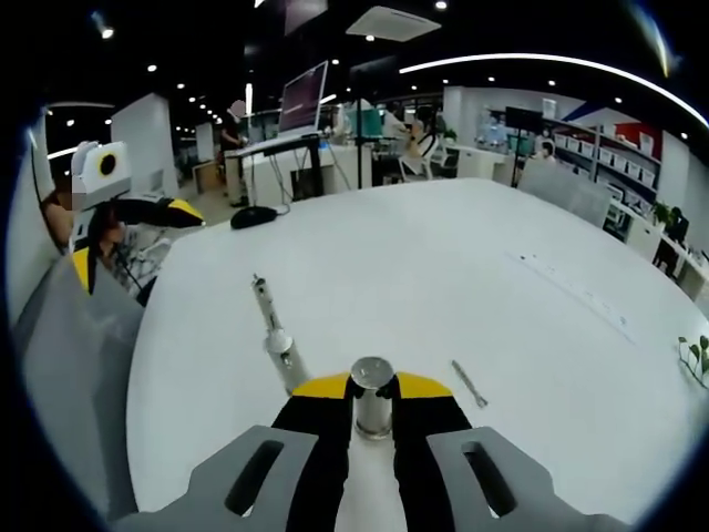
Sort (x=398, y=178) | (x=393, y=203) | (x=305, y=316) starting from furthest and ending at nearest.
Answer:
(x=398, y=178), (x=393, y=203), (x=305, y=316)

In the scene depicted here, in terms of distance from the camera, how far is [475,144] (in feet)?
13.974

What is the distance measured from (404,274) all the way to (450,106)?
241.92 inches

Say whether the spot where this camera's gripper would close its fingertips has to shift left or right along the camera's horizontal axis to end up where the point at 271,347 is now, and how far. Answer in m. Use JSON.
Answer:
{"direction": "left", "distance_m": 0.061}

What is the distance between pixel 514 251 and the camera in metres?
0.359

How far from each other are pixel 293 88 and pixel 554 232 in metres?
0.968

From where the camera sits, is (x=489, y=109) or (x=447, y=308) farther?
(x=489, y=109)

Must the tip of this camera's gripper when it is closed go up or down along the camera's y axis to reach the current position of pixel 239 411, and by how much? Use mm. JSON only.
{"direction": "down", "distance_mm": 52}

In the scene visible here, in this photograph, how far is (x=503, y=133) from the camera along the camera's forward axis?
3319 millimetres

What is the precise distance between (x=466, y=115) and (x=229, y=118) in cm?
504.6

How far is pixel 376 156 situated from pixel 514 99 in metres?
4.433

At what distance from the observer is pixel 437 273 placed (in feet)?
1.001

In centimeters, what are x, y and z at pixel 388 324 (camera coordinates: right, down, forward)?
(2.2, 5.3, 23.2)

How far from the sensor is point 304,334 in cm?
22.1

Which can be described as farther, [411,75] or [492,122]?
[411,75]

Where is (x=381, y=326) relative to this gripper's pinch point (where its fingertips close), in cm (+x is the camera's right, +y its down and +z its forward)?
(1.1, -0.7, 10.4)

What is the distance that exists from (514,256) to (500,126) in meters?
4.720

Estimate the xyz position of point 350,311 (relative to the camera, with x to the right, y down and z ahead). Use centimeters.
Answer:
(-1.6, 4.4, 24.8)

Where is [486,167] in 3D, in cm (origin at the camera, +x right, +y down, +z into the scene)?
(179.7, -153.6, 293.5)

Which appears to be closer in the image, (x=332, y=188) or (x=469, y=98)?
(x=332, y=188)

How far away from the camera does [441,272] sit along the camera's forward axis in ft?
1.006

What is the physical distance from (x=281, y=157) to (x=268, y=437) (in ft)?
6.906

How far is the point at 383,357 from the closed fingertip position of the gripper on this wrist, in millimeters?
75

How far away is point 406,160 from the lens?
6.968 feet

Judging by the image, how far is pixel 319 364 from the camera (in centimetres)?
19.2

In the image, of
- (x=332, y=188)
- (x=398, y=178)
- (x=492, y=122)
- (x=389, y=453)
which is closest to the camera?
(x=389, y=453)

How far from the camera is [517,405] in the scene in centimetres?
14.3
